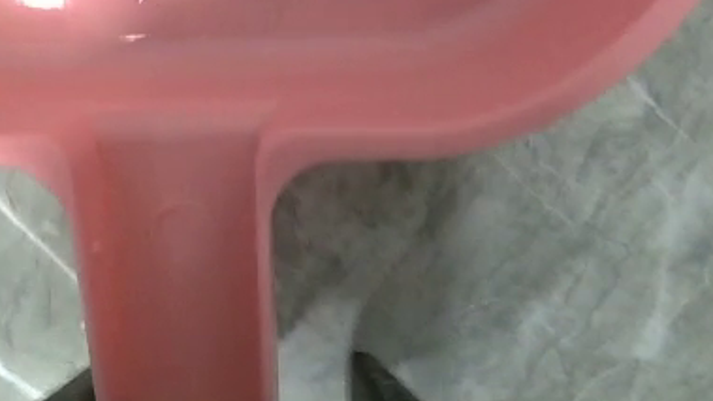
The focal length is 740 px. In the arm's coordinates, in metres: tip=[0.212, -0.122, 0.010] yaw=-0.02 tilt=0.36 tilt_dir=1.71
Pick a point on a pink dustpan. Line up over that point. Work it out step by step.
Pink dustpan: pixel (160, 19)
Spot straight below the gripper: (244, 367)
Offset right in the picture ≈ -0.011 m
Offset up in the picture ≈ 0.067 m
Picture right, in the arm's axes = (cos(yaw), sin(yaw)) = (cos(-0.02), sin(-0.02)) = (1.000, -0.020)
Picture up, in the arm's axes = (-sin(yaw), cos(yaw)) = (0.020, 1.000)
Move = offset right × picture right + offset up × picture up = -0.011 × (1.000, -0.020) + 0.067 × (0.020, 1.000) = (-0.010, 0.067) m
Goal = tip + move = (0.212, -0.122) + (-0.010, 0.067) = (0.202, -0.055) m
Distance to move = √((-0.010)² + 0.067²) = 0.068 m
Already lined up (within 0.02 m)? 0.068 ≥ 0.02, so no
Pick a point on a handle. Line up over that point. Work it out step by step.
Handle: pixel (170, 209)
Spot straight below the gripper: (244, 367)
Offset right in the picture ≈ -0.005 m
Offset up in the picture ≈ 0.050 m
Picture right, in the arm's axes = (cos(yaw), sin(yaw)) = (cos(-0.02), sin(-0.02)) = (1.000, -0.020)
Picture up, in the arm's axes = (-sin(yaw), cos(yaw)) = (0.020, 1.000)
Move = offset right × picture right + offset up × picture up = -0.005 × (1.000, -0.020) + 0.050 × (0.020, 1.000) = (-0.004, 0.050) m
Goal = tip + move = (0.212, -0.122) + (-0.004, 0.050) = (0.208, -0.072) m
Distance to move = √((-0.004)² + 0.050²) = 0.050 m
Already lined up (within 0.02 m)? 0.050 ≥ 0.02, so no
